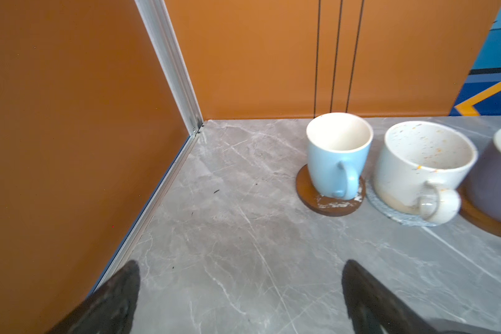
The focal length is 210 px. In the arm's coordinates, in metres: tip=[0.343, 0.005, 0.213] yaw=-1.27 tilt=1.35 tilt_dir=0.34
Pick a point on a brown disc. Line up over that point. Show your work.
Brown disc: at (331, 207)
Going straight down, the gripper lands: below the picture
Gap right in the picture ≈ 0.112 m
Gap up in the picture ≈ 0.160 m
Picture right, in the arm's axes = (cos(yaw), sin(yaw)) = (cos(-1.27), sin(-1.27)) = (0.296, -0.955)
Picture up, in the arm's axes = (-sin(yaw), cos(yaw)) = (0.955, 0.296)
Move = gap right × picture right + gap up × picture up = 0.112 × (0.296, -0.955) + 0.160 × (0.955, 0.296) = (0.186, -0.060) m
New position = tip + move = (0.343, 0.005) + (0.186, -0.060) = (0.529, -0.055) m
Distance to move = √(0.186² + (-0.060)²) = 0.195 m
Lined up to begin with (within 0.02 m)? 0.195 ≥ 0.02, so no
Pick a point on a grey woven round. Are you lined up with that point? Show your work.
Grey woven round: at (409, 220)
Going straight down, the gripper lands: below the picture
Gap right in the picture ≈ 0.211 m
Gap up in the picture ≈ 0.129 m
Picture right, in the arm's axes = (cos(yaw), sin(yaw)) = (cos(-1.27), sin(-1.27)) = (0.296, -0.955)
Picture up, in the arm's axes = (-sin(yaw), cos(yaw)) = (0.955, 0.296)
Move = gap right × picture right + gap up × picture up = 0.211 × (0.296, -0.955) + 0.129 × (0.955, 0.296) = (0.186, -0.163) m
New position = tip + move = (0.343, 0.005) + (0.186, -0.163) = (0.529, -0.158) m
Distance to move = √(0.186² + (-0.163)²) = 0.247 m
Lined up (within 0.02 m)? 0.247 ≥ 0.02, so no
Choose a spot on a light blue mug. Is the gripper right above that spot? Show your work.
Light blue mug: at (339, 132)
Going straight down, the gripper lands: below the picture
Gap right in the picture ≈ 0.136 m
Gap up in the picture ≈ 0.222 m
Picture right, in the arm's axes = (cos(yaw), sin(yaw)) = (cos(-1.27), sin(-1.27)) = (0.296, -0.955)
Picture up, in the arm's axes = (-sin(yaw), cos(yaw)) = (0.955, 0.296)
Move = gap right × picture right + gap up × picture up = 0.136 × (0.296, -0.955) + 0.222 × (0.955, 0.296) = (0.252, -0.064) m
New position = tip + move = (0.343, 0.005) + (0.252, -0.064) = (0.595, -0.059) m
Distance to move = √(0.252² + (-0.064)²) = 0.260 m
Lined up (within 0.02 m)? 0.260 ≥ 0.02, so no
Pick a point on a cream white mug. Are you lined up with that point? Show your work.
Cream white mug: at (428, 156)
Going straight down, the gripper lands: below the picture
Gap right in the picture ≈ 0.253 m
Gap up in the picture ≈ 0.187 m
Picture right, in the arm's axes = (cos(yaw), sin(yaw)) = (cos(-1.27), sin(-1.27)) = (0.296, -0.955)
Picture up, in the arm's axes = (-sin(yaw), cos(yaw)) = (0.955, 0.296)
Move = gap right × picture right + gap up × picture up = 0.253 × (0.296, -0.955) + 0.187 × (0.955, 0.296) = (0.253, -0.186) m
New position = tip + move = (0.343, 0.005) + (0.253, -0.186) = (0.596, -0.181) m
Distance to move = √(0.253² + (-0.186)²) = 0.314 m
Lined up (within 0.02 m)? 0.314 ≥ 0.02, so no
